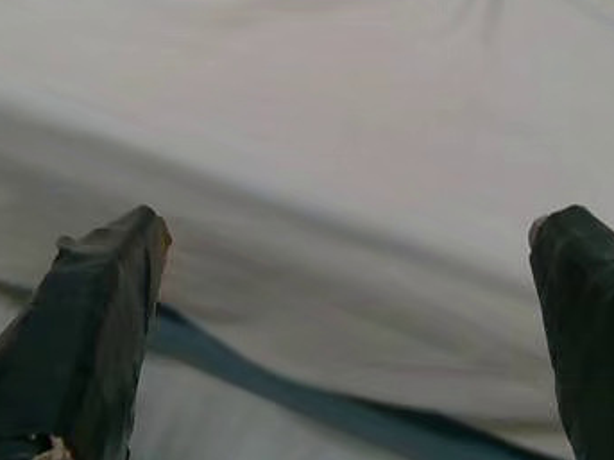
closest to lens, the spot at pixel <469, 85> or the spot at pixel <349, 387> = the spot at pixel <469, 85>
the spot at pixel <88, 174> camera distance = 17.5 in
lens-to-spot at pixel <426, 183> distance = 14.7 in
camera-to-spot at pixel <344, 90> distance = 15.8 in
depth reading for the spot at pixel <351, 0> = 16.9 in
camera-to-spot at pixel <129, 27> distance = 17.0 in
